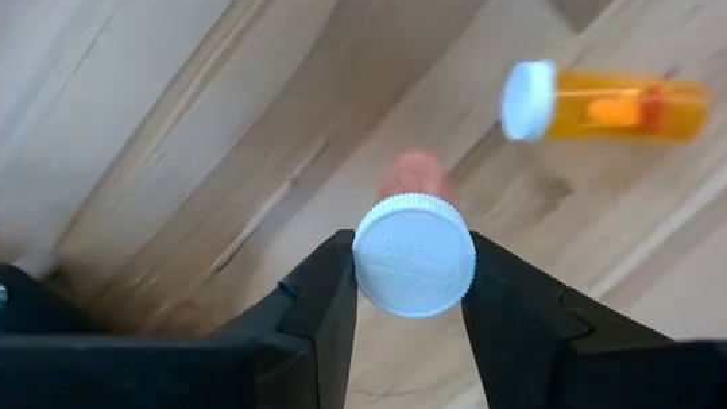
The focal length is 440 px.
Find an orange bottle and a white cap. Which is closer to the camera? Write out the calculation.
Orange bottle: pixel (595, 93), depth ≈ 15.6 cm
White cap: pixel (416, 254), depth ≈ 9.3 cm
Comparison: 9.3 < 15.6
Closer: white cap
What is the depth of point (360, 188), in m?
0.175
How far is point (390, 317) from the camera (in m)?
0.191
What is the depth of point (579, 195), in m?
0.177
